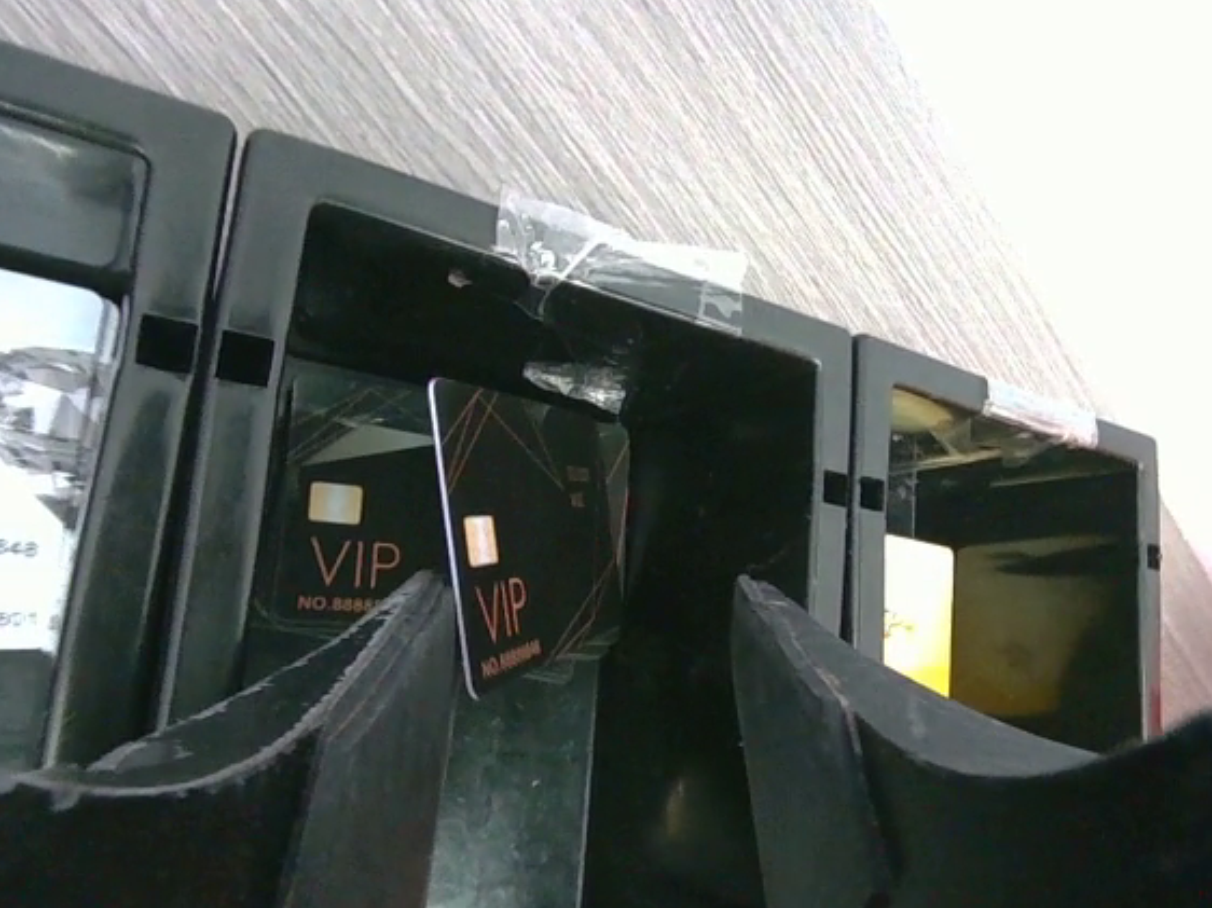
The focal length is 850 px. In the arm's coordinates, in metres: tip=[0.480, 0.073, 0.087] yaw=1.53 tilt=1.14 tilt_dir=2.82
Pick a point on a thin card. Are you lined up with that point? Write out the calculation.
Thin card: pixel (553, 553)
Where the gripper would land if lowered vertically: (520, 609)
Gap right in the image ≈ 0.010 m
Gap up in the image ≈ 0.013 m
Image right, in the arm's axes = (cos(yaw), sin(yaw)) = (cos(1.53), sin(1.53)) = (0.041, 0.999)
Image up, in the arm's axes = (-sin(yaw), cos(yaw)) = (-0.999, 0.041)
Move = gap right · image right + gap up · image up = 0.010 · (0.041, 0.999) + 0.013 · (-0.999, 0.041) = (-0.013, 0.011) m
Goal = tip + move = (0.480, 0.073) + (-0.013, 0.011) = (0.467, 0.084) m
Distance to move = √((-0.013)² + 0.011²) = 0.017 m
Lined up (within 0.02 m)? 0.017 < 0.02, so yes
